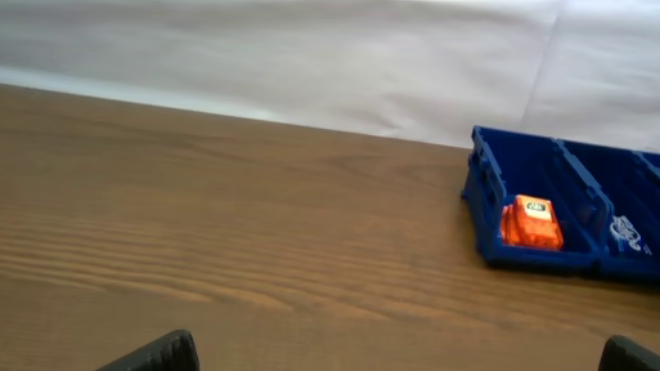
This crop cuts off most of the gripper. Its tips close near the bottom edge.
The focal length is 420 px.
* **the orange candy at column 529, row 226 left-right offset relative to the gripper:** 11 cm right
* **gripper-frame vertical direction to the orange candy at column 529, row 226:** down
